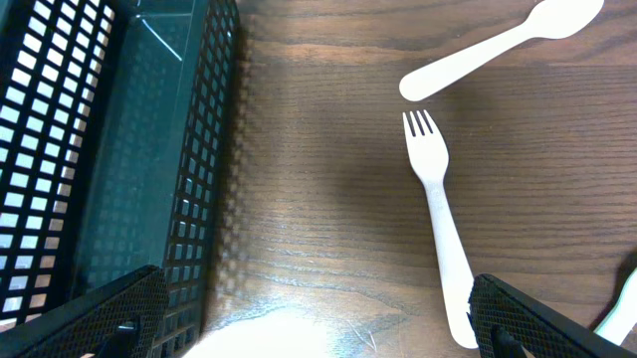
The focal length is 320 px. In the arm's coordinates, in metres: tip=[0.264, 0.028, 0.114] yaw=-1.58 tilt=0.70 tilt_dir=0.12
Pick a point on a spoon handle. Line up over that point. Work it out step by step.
Spoon handle: at (434, 76)
Where the gripper would land: (336, 280)
Gap right in the picture ≈ 0.075 m
Gap up in the picture ≈ 0.146 m
Picture right, in the arm's axes = (cos(yaw), sin(yaw)) = (cos(-1.58), sin(-1.58)) = (-0.009, -1.000)
Picture up, in the arm's axes = (-sin(yaw), cos(yaw)) = (1.000, -0.009)
Move = gap right × picture right + gap up × picture up = 0.075 × (-0.009, -1.000) + 0.146 × (1.000, -0.009) = (0.145, -0.076) m
Target = tip + move = (0.264, 0.028) + (0.145, -0.076) = (0.409, -0.048) m
Distance to move = √(0.145² + (-0.076)²) = 0.164 m
Already lined up (within 0.02 m)? 0.164 ≥ 0.02, so no
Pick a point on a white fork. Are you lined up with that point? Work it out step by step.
White fork: at (425, 142)
Where the gripper would land: (336, 280)
Gap right in the picture ≈ 0.062 m
Gap up in the picture ≈ 0.092 m
Picture right, in the arm's axes = (cos(yaw), sin(yaw)) = (cos(-1.58), sin(-1.58)) = (-0.009, -1.000)
Picture up, in the arm's axes = (-sin(yaw), cos(yaw)) = (1.000, -0.009)
Move = gap right × picture right + gap up × picture up = 0.062 × (-0.009, -1.000) + 0.092 × (1.000, -0.009) = (0.091, -0.063) m
Target = tip + move = (0.264, 0.028) + (0.091, -0.063) = (0.355, -0.035) m
Distance to move = √(0.091² + (-0.063)²) = 0.111 m
Lined up (within 0.02 m)? 0.111 ≥ 0.02, so no
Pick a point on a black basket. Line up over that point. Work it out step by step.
Black basket: at (115, 66)
Where the gripper would land: (336, 280)
Gap right in the picture ≈ -0.180 m
Gap up in the picture ≈ 0.167 m
Picture right, in the arm's axes = (cos(yaw), sin(yaw)) = (cos(-1.58), sin(-1.58)) = (-0.009, -1.000)
Picture up, in the arm's axes = (-sin(yaw), cos(yaw)) = (1.000, -0.009)
Move = gap right × picture right + gap up × picture up = -0.180 × (-0.009, -1.000) + 0.167 × (1.000, -0.009) = (0.169, 0.178) m
Target = tip + move = (0.264, 0.028) + (0.169, 0.178) = (0.433, 0.206) m
Distance to move = √(0.169² + 0.178²) = 0.245 m
Already lined up (within 0.02 m)? 0.245 ≥ 0.02, so no
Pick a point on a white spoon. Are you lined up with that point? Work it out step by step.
White spoon: at (560, 16)
Where the gripper would land: (336, 280)
Gap right in the picture ≈ 0.168 m
Gap up in the picture ≈ 0.188 m
Picture right, in the arm's axes = (cos(yaw), sin(yaw)) = (cos(-1.58), sin(-1.58)) = (-0.009, -1.000)
Picture up, in the arm's axes = (-sin(yaw), cos(yaw)) = (1.000, -0.009)
Move = gap right × picture right + gap up × picture up = 0.168 × (-0.009, -1.000) + 0.188 × (1.000, -0.009) = (0.186, -0.170) m
Target = tip + move = (0.264, 0.028) + (0.186, -0.170) = (0.450, -0.142) m
Distance to move = √(0.186² + (-0.170)²) = 0.252 m
Lined up (within 0.02 m)? 0.252 ≥ 0.02, so no
